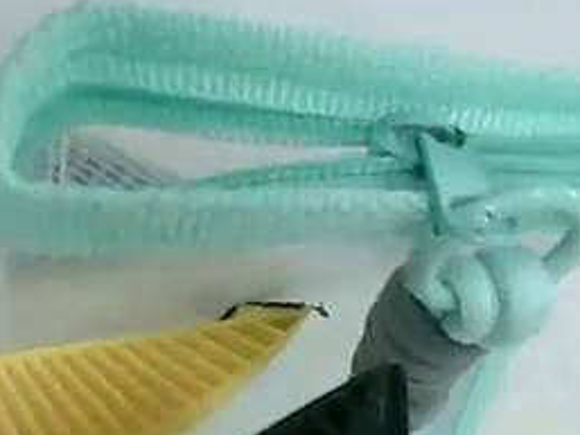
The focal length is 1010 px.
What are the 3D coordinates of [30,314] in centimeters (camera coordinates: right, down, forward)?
(-7.6, 2.9, 32.2)

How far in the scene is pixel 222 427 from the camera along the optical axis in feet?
1.02

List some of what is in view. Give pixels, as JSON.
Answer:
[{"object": "knotted cord", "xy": [475, 296]}]

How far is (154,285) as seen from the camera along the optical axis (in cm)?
33.1

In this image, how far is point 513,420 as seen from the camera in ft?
1.04

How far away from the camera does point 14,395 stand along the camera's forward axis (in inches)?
6.03

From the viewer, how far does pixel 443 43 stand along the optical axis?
391 mm

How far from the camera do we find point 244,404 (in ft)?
1.03

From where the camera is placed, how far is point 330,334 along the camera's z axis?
328mm

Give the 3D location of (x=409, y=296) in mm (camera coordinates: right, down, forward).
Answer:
(16, 11, 138)

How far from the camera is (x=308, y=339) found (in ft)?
1.07
